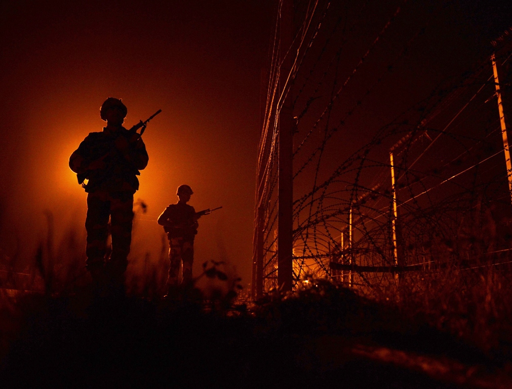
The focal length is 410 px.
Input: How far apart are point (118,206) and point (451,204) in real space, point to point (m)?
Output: Around 2.587 m, point to point.
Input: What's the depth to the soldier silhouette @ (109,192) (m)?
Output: It's 3.489 m away.
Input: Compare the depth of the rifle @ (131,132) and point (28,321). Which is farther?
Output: My answer is the rifle @ (131,132).
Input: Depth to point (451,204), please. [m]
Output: Point (451,204) sits about 2.695 m away.
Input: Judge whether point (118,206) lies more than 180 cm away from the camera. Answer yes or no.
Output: yes
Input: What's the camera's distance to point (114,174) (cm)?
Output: The depth is 350.2 cm.
